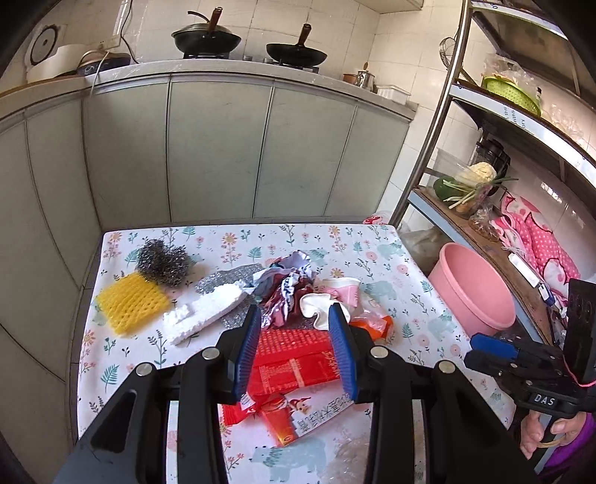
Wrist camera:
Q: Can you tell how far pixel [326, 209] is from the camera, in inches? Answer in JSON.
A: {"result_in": 48.6}
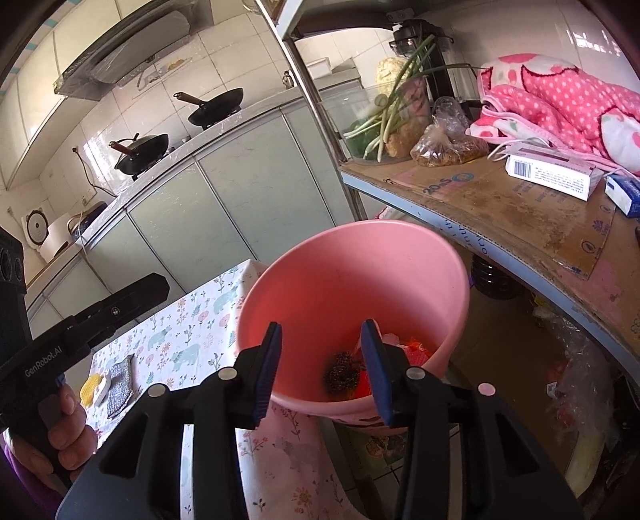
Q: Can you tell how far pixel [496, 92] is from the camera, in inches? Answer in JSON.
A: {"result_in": 10.3}
